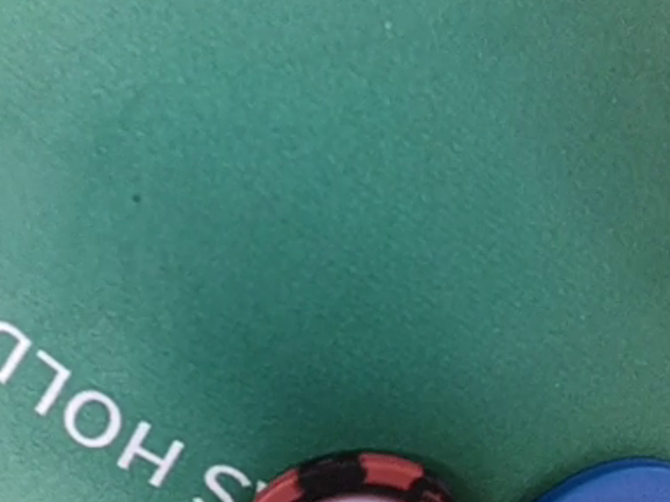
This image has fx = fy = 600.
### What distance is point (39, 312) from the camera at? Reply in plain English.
Maybe 8.4 centimetres.

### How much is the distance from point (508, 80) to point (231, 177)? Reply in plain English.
About 4.2 centimetres apart.

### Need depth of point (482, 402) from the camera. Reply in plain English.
It's roughly 9.2 centimetres from the lens.

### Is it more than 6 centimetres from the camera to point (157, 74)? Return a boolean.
true

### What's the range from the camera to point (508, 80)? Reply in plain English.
Looks like 8.1 centimetres.

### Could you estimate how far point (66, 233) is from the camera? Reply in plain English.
That's 8.2 centimetres.

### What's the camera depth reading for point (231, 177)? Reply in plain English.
Roughly 8.2 centimetres.

